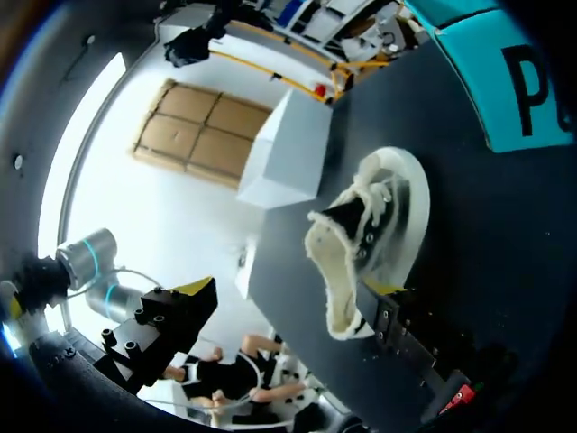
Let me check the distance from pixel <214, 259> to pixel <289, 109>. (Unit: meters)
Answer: 1.38
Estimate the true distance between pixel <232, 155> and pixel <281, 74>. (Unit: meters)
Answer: 1.29
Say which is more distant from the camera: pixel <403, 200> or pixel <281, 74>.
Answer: pixel <281, 74>
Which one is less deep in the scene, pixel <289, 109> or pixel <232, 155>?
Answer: pixel <289, 109>
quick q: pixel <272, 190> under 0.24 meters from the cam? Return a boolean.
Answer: false
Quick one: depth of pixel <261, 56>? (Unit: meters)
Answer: 1.59
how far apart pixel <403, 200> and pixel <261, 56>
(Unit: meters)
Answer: 2.28
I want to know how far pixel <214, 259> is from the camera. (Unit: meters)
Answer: 1.49
